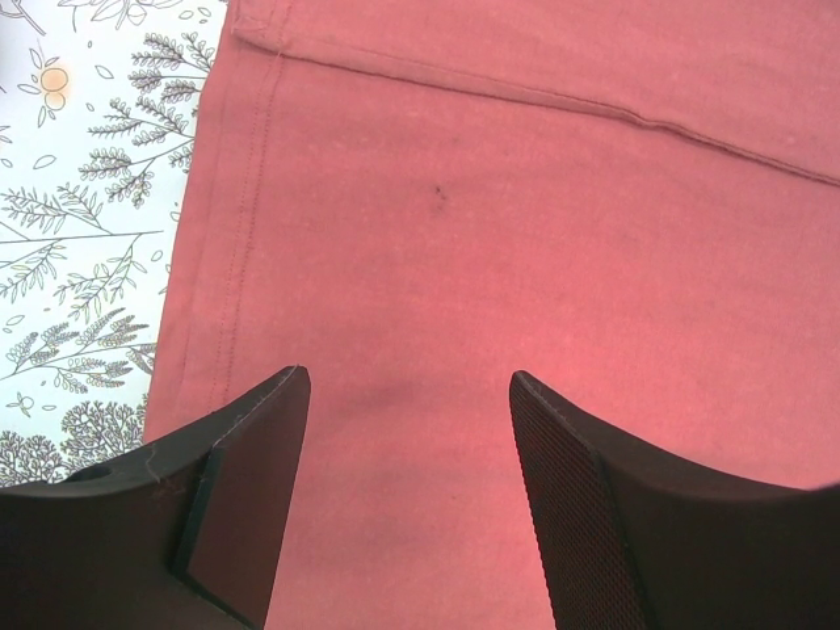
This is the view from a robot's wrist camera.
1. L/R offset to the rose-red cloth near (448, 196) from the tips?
1.8 cm to the right
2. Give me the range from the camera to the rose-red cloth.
23.4 cm
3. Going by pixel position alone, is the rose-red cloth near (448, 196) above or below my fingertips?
above
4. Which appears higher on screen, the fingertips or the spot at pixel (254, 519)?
the fingertips
